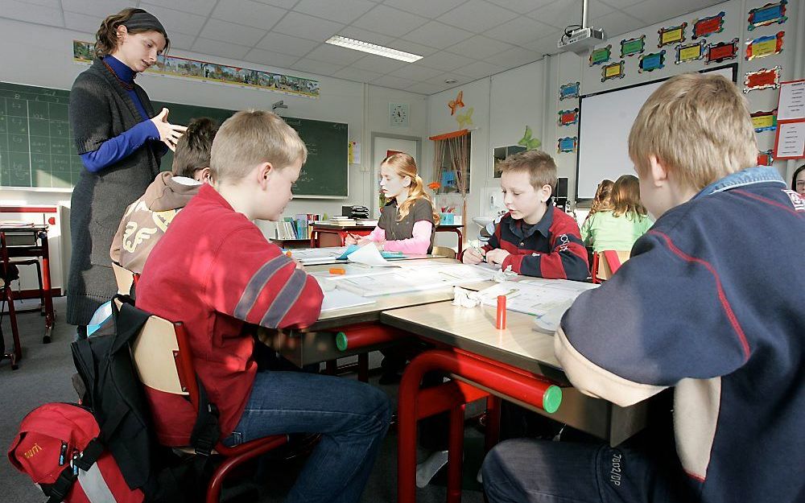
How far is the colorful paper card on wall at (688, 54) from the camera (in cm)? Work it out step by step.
Opposite edges: (675, 56), (705, 50)
True size ≈ 26.3 cm
Size in the image = √((705 − 675)² + (56 − 50)²) = 31 px
Focal length ≈ 460 px
Depth = focal length × true size / size in the image = 460 × 26.3 / 31 = 390.3 cm
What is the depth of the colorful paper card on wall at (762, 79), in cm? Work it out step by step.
Opposite edges: (742, 82), (780, 77)
True size ≈ 29.3 cm
Size in the image = √((780 − 742)² + (82 − 77)²) = 38 px
Depth = focal length × true size / size in the image = 460 × 29.3 / 38 = 354.7 cm
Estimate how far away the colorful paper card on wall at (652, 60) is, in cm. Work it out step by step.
Opposite edges: (638, 65), (665, 59)
True size ≈ 24.6 cm
Size in the image = √((665 − 638)² + (65 − 59)²) = 28 px
Depth = focal length × true size / size in the image = 460 × 24.6 / 28 = 404.1 cm
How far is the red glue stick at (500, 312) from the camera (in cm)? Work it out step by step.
Opposite edges: (501, 295), (501, 330)
True size ≈ 6.6 cm
Size in the image = 330 − 295 = 35 px
Depth = focal length × true size / size in the image = 460 × 6.6 / 35 = 86.7 cm
